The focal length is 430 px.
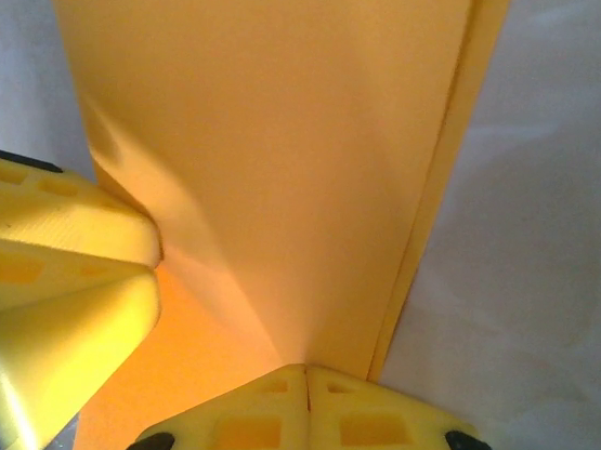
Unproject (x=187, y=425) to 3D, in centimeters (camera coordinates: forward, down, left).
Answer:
(6.6, 3.1, 1.7)

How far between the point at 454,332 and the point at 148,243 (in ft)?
0.28

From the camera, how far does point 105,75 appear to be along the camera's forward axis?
0.377 feet

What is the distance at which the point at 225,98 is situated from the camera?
0.280ft

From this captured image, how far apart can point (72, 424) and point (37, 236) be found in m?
0.22

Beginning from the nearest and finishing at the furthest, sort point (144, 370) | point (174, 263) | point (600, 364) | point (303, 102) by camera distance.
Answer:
point (600, 364) < point (303, 102) < point (174, 263) < point (144, 370)

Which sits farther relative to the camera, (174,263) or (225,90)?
(174,263)

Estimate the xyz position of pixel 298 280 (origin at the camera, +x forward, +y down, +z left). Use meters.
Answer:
(0.086, 0.011, 0.000)

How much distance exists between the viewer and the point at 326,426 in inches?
2.57

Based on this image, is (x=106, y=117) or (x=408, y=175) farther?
(x=106, y=117)

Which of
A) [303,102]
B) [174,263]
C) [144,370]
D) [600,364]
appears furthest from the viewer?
[144,370]

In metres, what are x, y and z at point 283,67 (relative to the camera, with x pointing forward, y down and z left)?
(0.073, -0.027, 0.003)

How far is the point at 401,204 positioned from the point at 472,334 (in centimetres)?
2.2

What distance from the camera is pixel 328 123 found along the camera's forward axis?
70mm

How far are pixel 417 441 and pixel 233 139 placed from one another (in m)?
0.06

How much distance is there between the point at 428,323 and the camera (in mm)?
67

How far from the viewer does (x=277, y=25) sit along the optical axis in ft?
0.23

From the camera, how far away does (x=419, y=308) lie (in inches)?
2.66

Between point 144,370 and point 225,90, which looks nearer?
point 225,90

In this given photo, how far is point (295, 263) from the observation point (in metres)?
0.09

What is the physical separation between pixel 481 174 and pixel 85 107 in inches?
4.60

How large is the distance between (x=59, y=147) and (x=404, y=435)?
0.489 ft

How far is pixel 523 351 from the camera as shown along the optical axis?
5.8 cm
